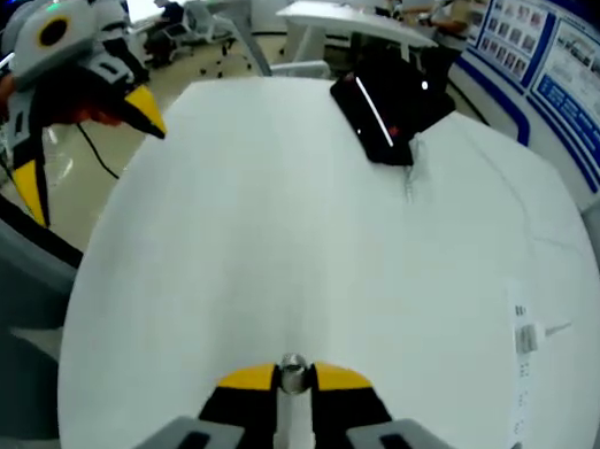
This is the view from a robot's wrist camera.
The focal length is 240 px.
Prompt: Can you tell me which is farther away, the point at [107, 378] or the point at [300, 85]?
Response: The point at [300, 85]

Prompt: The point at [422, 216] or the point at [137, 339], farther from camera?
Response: The point at [422, 216]

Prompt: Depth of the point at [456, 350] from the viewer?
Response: About 188 millimeters

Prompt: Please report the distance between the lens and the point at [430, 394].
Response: About 164 millimeters

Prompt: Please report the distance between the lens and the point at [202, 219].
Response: About 256 millimeters

